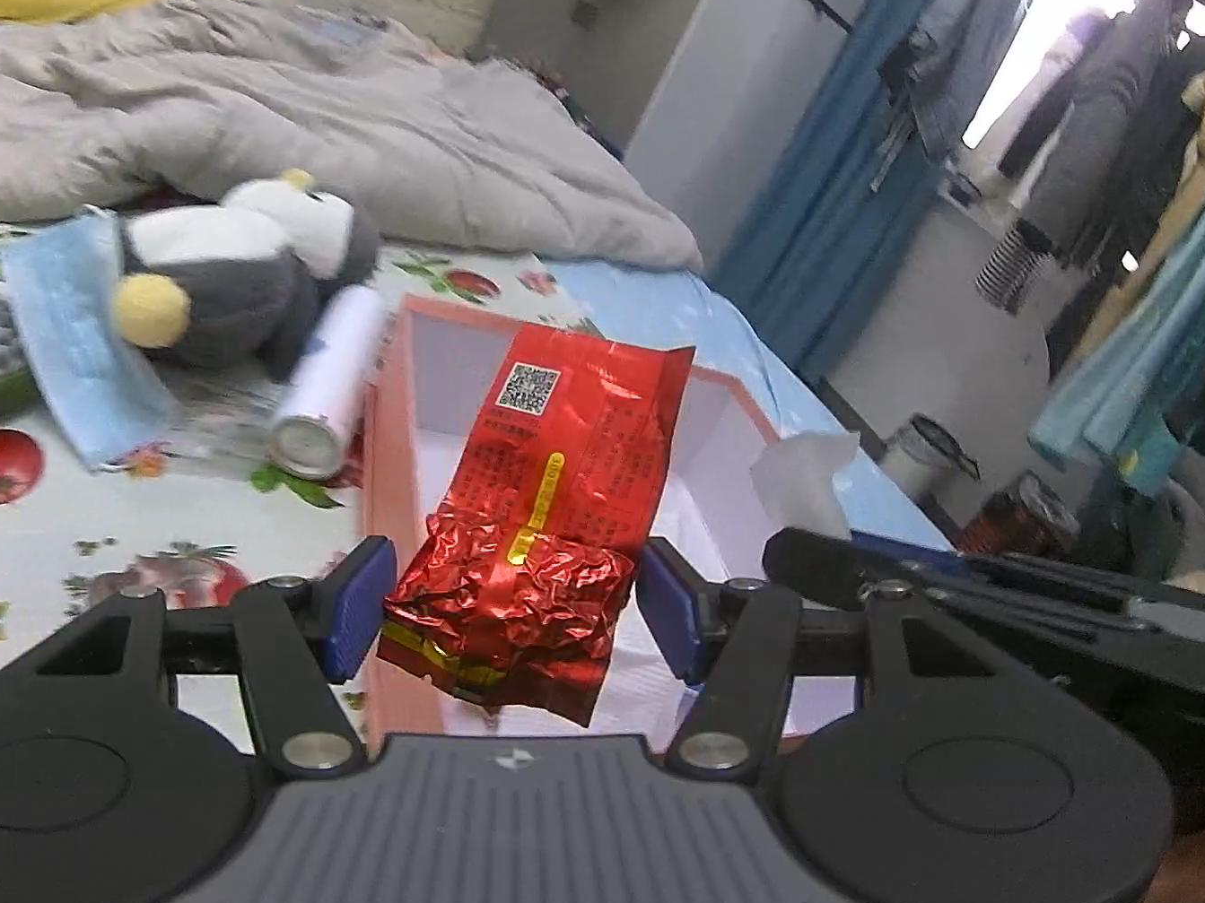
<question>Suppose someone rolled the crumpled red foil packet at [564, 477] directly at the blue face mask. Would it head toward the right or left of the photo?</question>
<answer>left</answer>
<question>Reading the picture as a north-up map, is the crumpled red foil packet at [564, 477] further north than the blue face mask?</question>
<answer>no</answer>
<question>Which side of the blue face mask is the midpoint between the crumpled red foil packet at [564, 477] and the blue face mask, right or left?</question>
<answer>right</answer>
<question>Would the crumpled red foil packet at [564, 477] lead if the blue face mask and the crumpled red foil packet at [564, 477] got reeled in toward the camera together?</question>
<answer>yes</answer>
